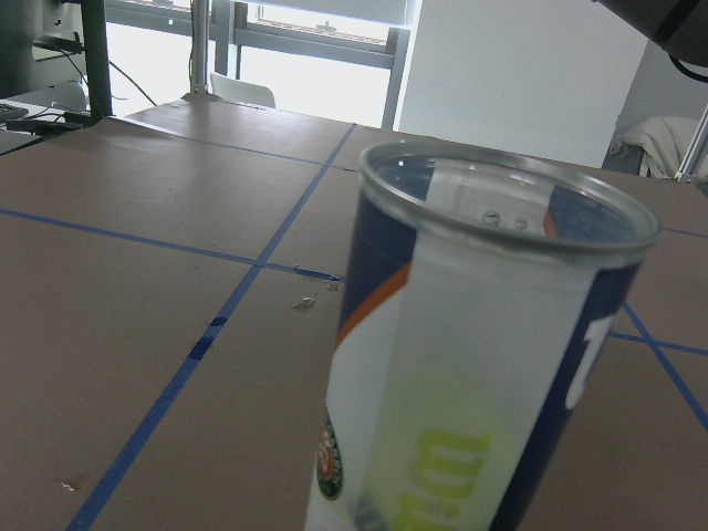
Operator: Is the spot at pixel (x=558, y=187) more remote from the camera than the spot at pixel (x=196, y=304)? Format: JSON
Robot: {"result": false}
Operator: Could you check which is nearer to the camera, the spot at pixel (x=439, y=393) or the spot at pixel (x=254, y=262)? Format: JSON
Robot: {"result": "spot at pixel (x=439, y=393)"}
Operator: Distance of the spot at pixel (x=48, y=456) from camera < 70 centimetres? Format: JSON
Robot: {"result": true}
